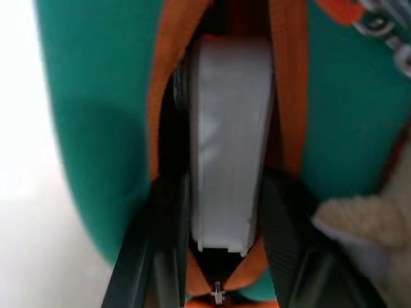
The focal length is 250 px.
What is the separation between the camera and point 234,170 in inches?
3.22

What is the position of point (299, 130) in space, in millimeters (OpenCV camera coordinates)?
(26, -7, 70)

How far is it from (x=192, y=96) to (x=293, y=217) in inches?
1.75

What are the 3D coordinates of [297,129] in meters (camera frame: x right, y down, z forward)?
(0.026, -0.007, 0.070)

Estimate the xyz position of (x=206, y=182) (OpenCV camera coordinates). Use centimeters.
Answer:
(0.0, 0.9, 8.5)

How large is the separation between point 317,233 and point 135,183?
0.049 m

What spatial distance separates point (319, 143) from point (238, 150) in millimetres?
23

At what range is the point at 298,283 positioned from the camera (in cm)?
6.4

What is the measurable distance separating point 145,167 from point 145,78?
2.3cm

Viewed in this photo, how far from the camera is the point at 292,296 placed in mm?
66

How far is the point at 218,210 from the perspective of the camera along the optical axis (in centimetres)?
9.2

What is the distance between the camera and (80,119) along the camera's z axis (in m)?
0.061

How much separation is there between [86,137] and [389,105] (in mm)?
76

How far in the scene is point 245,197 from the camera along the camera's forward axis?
0.087m

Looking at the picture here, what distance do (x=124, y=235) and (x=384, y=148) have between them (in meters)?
0.072

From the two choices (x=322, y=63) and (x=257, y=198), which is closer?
(x=322, y=63)

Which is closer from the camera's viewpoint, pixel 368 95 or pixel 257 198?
pixel 368 95

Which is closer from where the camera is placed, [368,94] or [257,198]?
[368,94]

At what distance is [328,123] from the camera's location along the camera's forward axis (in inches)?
2.66

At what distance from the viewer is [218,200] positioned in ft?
0.292

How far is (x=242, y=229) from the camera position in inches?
3.80
